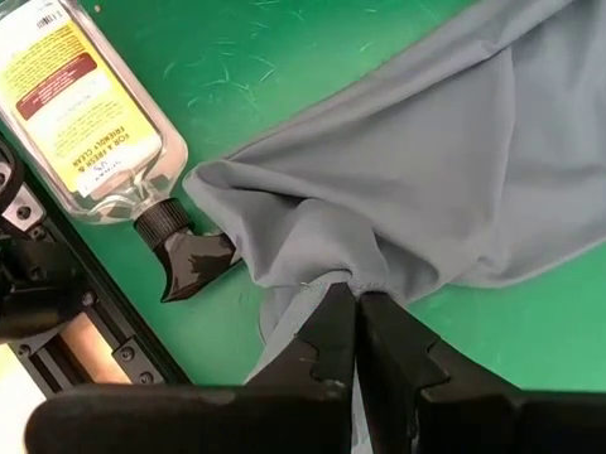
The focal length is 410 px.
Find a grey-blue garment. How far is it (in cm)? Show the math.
Pixel: (510, 144)
Edges: (420, 41), (526, 277)
Size in pixels = √((526 − 420)² + (277 − 41)²) = 259 px
True size ≈ 16.6 cm
Depth = focal length × true size / size in pixels = 410 × 16.6 / 259 = 26.3 cm
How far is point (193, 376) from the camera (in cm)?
28.4
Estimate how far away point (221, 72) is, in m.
0.296
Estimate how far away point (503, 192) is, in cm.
25.8
